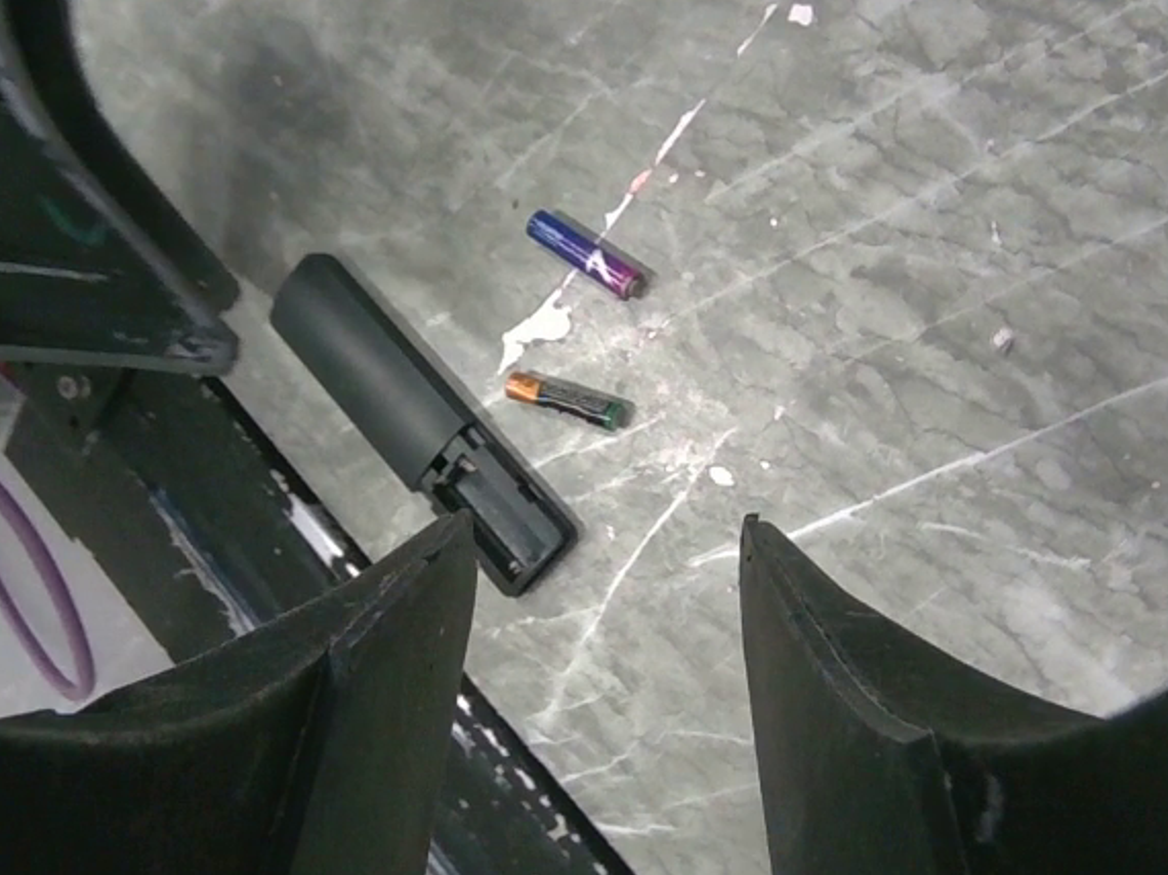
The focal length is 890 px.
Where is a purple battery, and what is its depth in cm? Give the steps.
Position in the image: (605, 265)
Opposite edges: (534, 217), (643, 290)
Apparent span = sqrt((643 - 534)**2 + (290 - 217)**2) = 131 px
Actual span ~ 4.5 cm
Depth = focal length * actual span / apparent span = 890 * 4.5 / 131 = 30.6 cm
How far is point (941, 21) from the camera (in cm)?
24.6
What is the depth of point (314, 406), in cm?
36.2
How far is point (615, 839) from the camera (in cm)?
32.6
